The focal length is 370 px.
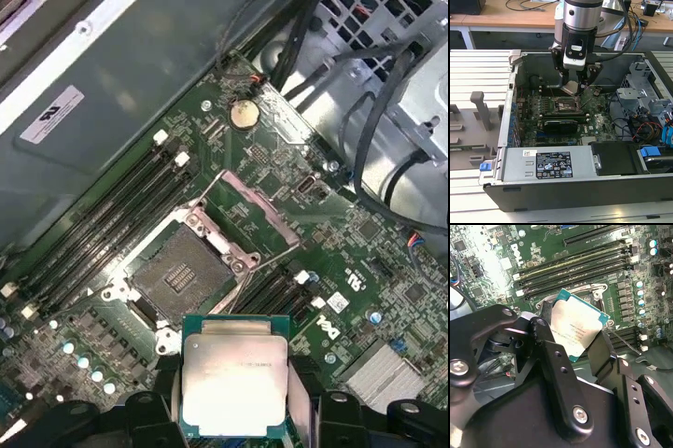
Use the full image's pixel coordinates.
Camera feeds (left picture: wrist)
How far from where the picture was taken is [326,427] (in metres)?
0.091

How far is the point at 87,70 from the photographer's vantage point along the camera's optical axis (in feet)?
0.481

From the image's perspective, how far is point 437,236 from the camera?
288mm

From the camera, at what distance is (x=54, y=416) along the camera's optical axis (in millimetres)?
94

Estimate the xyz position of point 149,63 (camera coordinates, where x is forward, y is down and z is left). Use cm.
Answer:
(18.4, -8.1, 3.8)

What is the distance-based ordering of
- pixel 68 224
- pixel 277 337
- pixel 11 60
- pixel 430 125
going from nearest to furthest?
pixel 11 60, pixel 277 337, pixel 430 125, pixel 68 224

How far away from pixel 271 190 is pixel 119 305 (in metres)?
0.140

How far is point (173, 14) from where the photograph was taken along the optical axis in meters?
0.163

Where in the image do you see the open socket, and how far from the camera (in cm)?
(180, 272), 26.7 cm

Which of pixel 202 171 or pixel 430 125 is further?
pixel 202 171

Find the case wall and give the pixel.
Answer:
(57, 159)

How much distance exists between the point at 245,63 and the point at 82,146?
135 mm

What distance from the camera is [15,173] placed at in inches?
6.63

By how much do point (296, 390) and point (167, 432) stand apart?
0.056 metres

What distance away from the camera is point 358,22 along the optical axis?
250 millimetres

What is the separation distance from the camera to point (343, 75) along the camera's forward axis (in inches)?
11.21

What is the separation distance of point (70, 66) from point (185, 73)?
0.434 ft

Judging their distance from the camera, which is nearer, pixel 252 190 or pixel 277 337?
pixel 277 337

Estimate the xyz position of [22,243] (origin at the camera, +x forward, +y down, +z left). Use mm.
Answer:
(260, 14, 145)

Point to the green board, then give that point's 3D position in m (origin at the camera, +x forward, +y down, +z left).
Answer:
[355,252], at (0.275, 0.021, -0.097)
